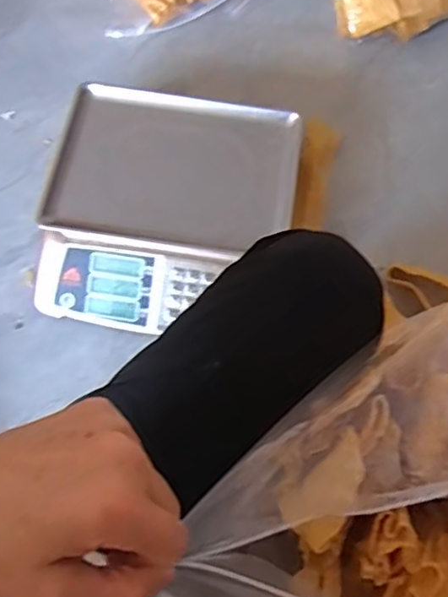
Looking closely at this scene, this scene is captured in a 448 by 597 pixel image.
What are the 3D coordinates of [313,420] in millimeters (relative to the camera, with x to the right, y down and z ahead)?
(62, 81, 409)

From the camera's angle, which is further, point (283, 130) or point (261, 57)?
point (261, 57)

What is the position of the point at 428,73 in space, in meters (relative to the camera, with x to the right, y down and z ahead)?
(0.361, -0.397, 0.987)

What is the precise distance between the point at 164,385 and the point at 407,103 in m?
0.765

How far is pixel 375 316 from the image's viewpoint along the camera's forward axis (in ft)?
1.432

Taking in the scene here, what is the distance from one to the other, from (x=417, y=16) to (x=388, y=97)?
0.490 feet

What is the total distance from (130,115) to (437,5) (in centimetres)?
56.6

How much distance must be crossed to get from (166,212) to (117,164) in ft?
0.331

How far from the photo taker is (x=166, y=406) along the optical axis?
1.361 ft

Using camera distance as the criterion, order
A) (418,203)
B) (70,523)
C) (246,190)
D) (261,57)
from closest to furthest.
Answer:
(70,523) < (246,190) < (418,203) < (261,57)

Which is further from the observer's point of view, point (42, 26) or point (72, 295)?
point (42, 26)

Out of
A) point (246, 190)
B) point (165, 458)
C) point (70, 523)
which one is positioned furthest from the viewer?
point (246, 190)

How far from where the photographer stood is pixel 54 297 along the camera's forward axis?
845 millimetres

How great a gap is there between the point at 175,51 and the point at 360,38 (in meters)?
0.328

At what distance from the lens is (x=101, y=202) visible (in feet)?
2.654

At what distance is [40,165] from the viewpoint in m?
0.944

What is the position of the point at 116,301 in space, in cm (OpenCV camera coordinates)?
(-14.8, 0.1, 83.8)

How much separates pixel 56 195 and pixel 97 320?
18.1 centimetres

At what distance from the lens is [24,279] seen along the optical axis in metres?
0.883

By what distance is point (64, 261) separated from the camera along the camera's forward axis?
831mm

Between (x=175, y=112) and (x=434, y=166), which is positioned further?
(x=434, y=166)

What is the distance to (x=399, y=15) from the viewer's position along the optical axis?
3.100 feet

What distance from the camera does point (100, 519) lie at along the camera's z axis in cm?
24.8
